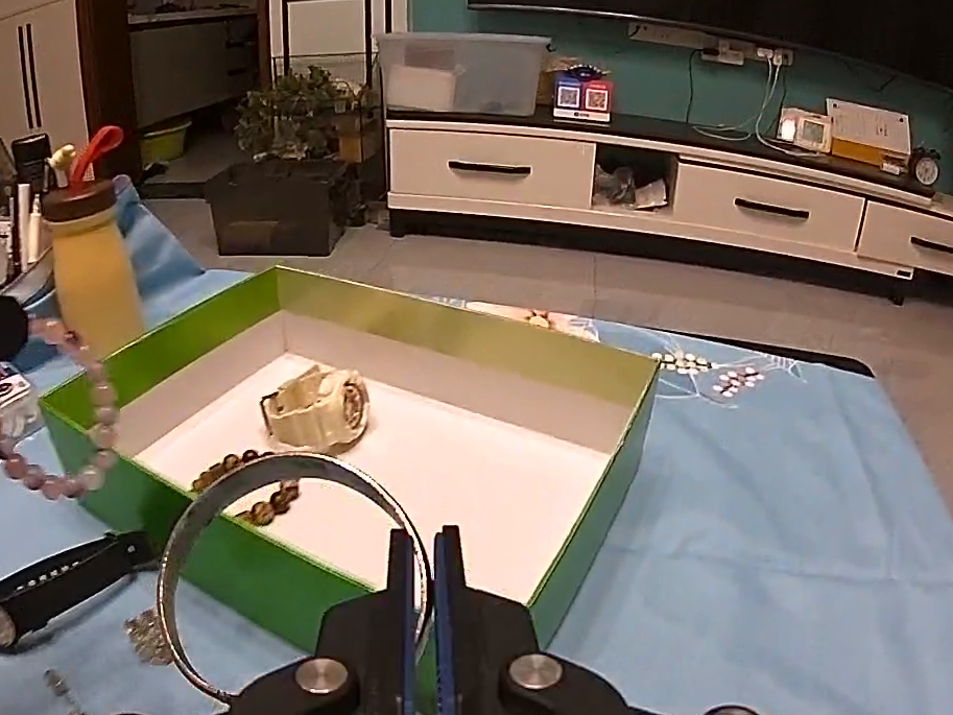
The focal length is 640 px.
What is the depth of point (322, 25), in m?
1.915
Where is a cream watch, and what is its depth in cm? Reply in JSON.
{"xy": [318, 412], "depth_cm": 36.3}
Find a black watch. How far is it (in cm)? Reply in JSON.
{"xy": [33, 596], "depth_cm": 24.8}
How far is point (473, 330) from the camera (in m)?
0.384
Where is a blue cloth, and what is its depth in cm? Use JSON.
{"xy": [782, 563], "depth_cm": 29.7}
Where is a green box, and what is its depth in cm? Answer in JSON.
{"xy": [509, 394], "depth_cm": 39.1}
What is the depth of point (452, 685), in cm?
8.1
